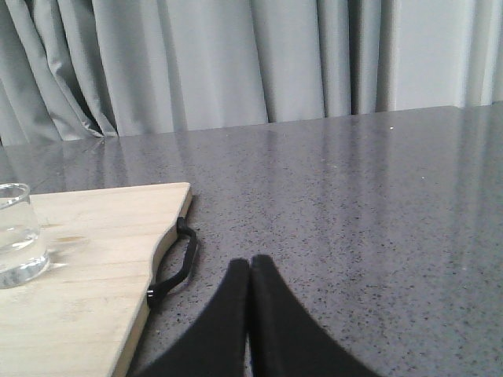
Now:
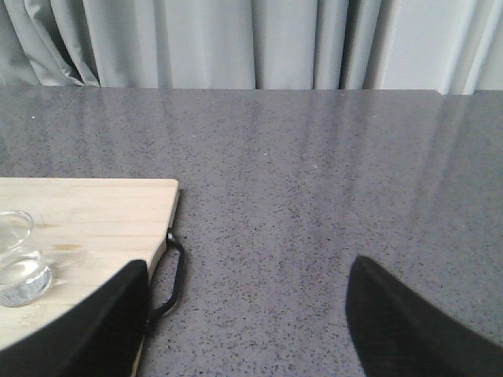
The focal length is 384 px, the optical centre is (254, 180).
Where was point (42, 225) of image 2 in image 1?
[46, 225]
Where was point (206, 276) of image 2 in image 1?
[221, 257]
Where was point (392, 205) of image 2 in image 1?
[424, 186]
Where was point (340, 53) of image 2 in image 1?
[348, 78]
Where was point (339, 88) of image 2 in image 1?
[351, 114]
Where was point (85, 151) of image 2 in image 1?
[99, 178]
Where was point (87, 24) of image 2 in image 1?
[105, 77]
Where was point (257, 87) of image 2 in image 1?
[270, 121]
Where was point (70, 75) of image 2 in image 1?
[89, 127]
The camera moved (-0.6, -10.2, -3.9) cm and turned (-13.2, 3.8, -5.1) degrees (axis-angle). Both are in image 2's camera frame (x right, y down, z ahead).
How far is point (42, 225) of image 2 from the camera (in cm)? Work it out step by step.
Same point in image 1: (46, 225)
Lens distortion: small
Corrected for the turn = (46, 225) rotated by (13.2, -3.8, 5.1) degrees = (11, 115)
Parallax in y = 115 - 225 = -110 px
Pixels from centre = 115 - 180 = -65 px
Depth = (focal length * move down - pixels from centre * move ahead) / parallax = (384 * (-10.2) - (-65) * (-3.9)) / (-110) = (-3916.8 - 253.5) / (-110) = -4170.3 / (-110) = 37.9 cm
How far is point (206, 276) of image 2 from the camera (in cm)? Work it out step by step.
Same point in image 1: (221, 257)
Lens distortion: small
Corrected for the turn = (221, 257) rotated by (13.2, -3.8, 5.1) degrees = (193, 164)
Parallax in y = 164 - 276 = -112 px
Pixels from centre = 164 - 180 = -16 px
Depth = (focal length * move down - pixels from centre * move ahead) / parallax = (384 * (-10.2) - (-16) * (-3.9)) / (-112) = (-3916.8 - 62.4) / (-112) = -3979.2 / (-112) = 35.5 cm
